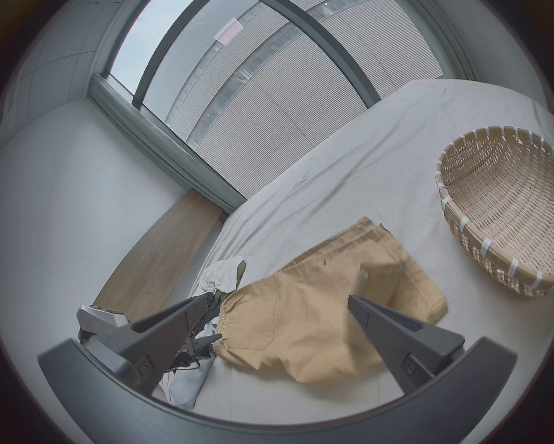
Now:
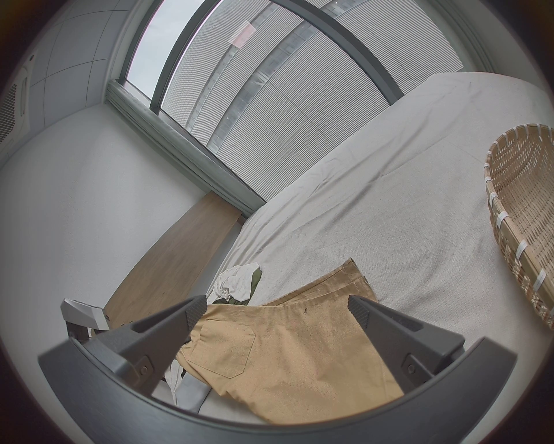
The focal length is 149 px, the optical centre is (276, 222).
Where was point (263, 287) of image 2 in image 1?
[248, 277]
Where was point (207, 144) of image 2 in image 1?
[186, 140]
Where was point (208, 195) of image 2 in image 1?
[189, 193]
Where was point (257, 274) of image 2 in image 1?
[241, 266]
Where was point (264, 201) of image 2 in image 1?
[245, 199]
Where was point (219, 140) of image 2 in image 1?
[199, 136]
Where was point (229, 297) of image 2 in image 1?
[216, 290]
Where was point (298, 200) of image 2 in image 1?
[278, 197]
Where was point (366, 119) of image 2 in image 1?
[344, 122]
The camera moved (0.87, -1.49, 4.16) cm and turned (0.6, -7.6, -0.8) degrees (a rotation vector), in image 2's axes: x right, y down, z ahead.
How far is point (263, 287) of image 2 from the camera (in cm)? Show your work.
In image 1: (248, 277)
Lens distortion: small
Without the rotation = (248, 277) rotated by (-0.6, 7.6, 0.8) degrees = (267, 278)
Shift in y = 278 - 287 = -9 px, too small to triangulate
Depth by eye ≈ 45.2 cm
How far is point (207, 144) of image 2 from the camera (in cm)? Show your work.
In image 1: (186, 140)
Lens distortion: too large to triangulate
Depth by eye ≈ 126.8 cm
